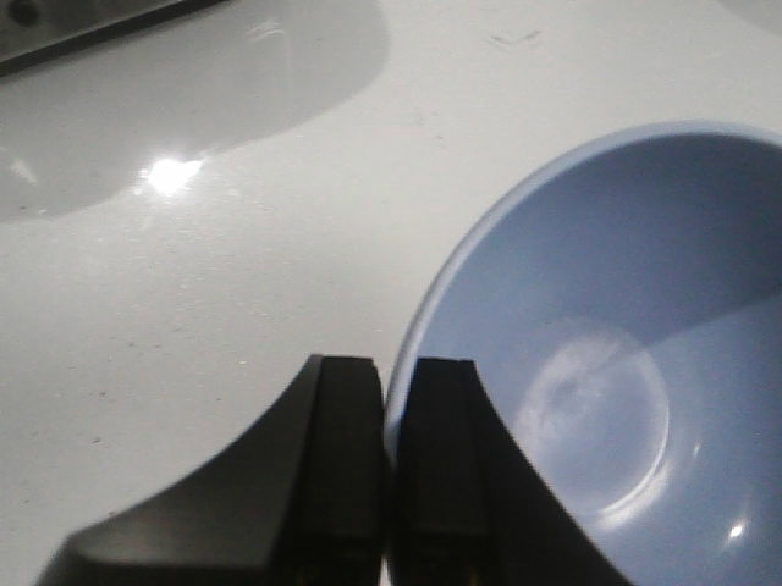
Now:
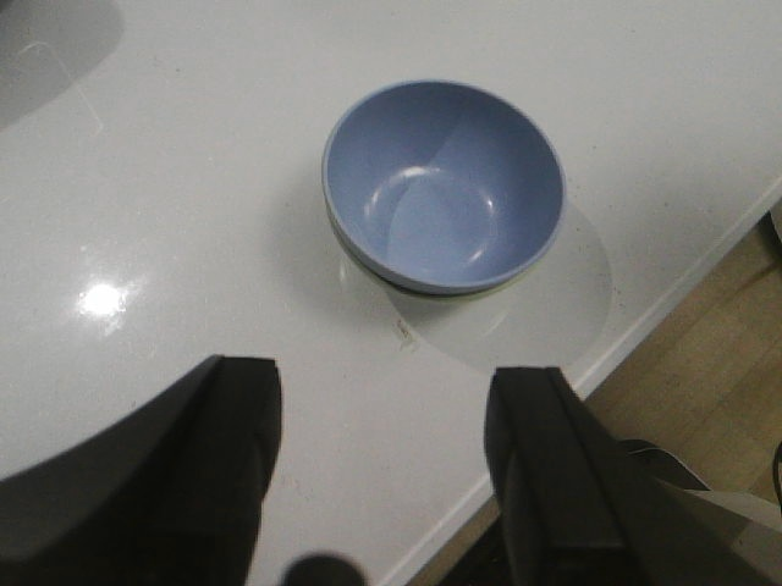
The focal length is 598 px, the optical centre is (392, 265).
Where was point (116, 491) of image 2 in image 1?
on the gripper
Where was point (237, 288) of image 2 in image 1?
hidden
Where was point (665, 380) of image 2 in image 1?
hidden
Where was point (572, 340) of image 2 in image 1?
out of view
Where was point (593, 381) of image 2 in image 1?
out of view
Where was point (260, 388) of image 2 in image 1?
on the gripper
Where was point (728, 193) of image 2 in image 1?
out of view
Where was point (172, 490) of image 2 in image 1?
on the gripper
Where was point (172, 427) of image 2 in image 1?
on the gripper
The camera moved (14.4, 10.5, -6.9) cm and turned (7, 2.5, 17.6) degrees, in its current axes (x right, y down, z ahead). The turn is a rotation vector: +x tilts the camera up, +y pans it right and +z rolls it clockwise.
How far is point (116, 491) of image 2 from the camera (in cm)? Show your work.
Match in image 1: it moves with the camera, so can't triangulate
Depth ≈ 7.2 cm
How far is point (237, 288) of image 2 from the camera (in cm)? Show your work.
Match in image 1: hidden, so can't triangulate
Depth ≈ 37.8 cm
